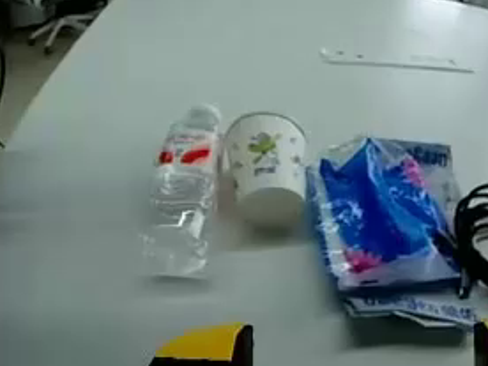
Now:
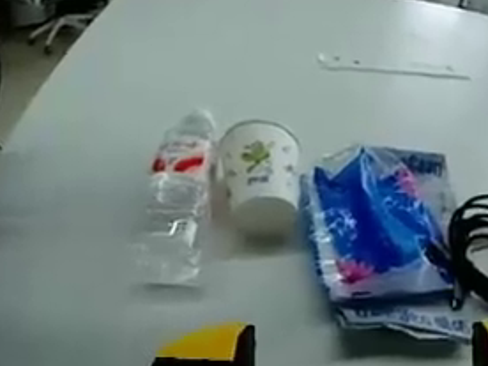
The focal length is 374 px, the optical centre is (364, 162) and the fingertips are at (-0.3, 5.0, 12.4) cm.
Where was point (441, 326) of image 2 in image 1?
[448, 314]
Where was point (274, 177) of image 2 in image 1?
[281, 168]
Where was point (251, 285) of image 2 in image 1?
[259, 276]
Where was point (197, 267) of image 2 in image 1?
[204, 259]
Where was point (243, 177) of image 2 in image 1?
[249, 168]
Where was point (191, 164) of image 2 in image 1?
[198, 156]
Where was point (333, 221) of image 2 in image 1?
[340, 212]
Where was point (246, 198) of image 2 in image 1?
[253, 189]
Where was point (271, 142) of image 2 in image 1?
[277, 133]
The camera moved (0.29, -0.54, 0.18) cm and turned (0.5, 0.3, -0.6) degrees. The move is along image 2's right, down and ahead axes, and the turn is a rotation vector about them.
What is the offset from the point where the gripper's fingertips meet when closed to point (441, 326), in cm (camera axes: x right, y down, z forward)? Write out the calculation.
Match in image 1: (448, 314)
Lens distortion: too large to triangulate
Estimated depth ≈ 24.5 cm
Right of the camera ≈ 5.4 cm
Down from the camera ≈ 11.6 cm
From the fingertips = (right, down, depth) - fingertips = (5.4, 11.6, 24.5) - (-0.3, 5.0, 12.4) = (5.7, 6.6, 12.1) cm
If I closed now, would that point be between the fingertips? no
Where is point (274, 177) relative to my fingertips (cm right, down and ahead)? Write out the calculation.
Match in image 1: (281, 168)
Lens distortion: small
With the camera's turn undone = (281, 168) rotated by (-0.5, -0.3, 0.6) degrees = (279, 170)
Shift in y = 170 - 177 = -7 px, too small to triangulate
Estimated depth ≈ 27.6 cm
Right of the camera ≈ -6.8 cm
Down from the camera ≈ 1.1 cm
From the fingertips = (right, down, depth) - fingertips = (-6.8, 1.1, 27.6) - (-0.3, 5.0, 12.4) = (-6.5, -3.9, 15.2) cm
If I closed now, would that point be between the fingertips? no
